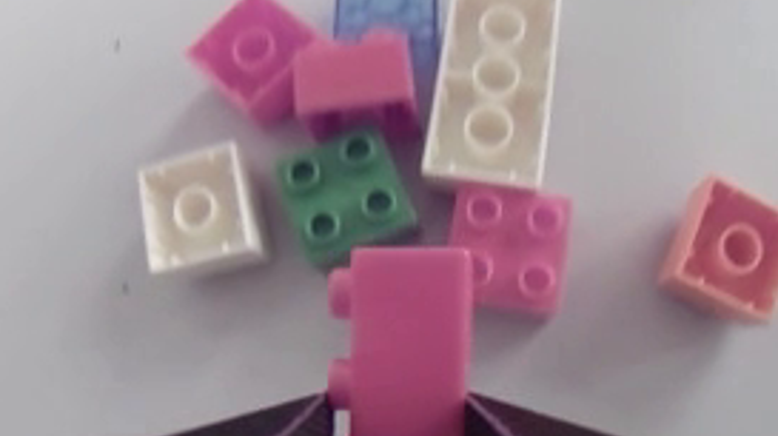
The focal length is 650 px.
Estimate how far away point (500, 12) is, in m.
0.18
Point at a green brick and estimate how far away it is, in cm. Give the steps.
Position in the image: (346, 200)
Edges: (291, 220), (398, 174)
Size in the image = √((398 − 291)² + (220 − 174)²) = 116 px
Actual size ≈ 3.1 cm
Distance = focal length × actual size / size in the image = 650 × 3.1 / 116 = 17.4 cm
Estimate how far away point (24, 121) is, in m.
0.22
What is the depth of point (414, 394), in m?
0.11
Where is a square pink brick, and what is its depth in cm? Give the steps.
Position in the image: (257, 38)
Edges: (225, 96), (301, 20)
Size in the image = √((301 − 225)² + (96 − 20)²) = 107 px
Actual size ≈ 3.2 cm
Distance = focal length × actual size / size in the image = 650 × 3.2 / 107 = 19.4 cm
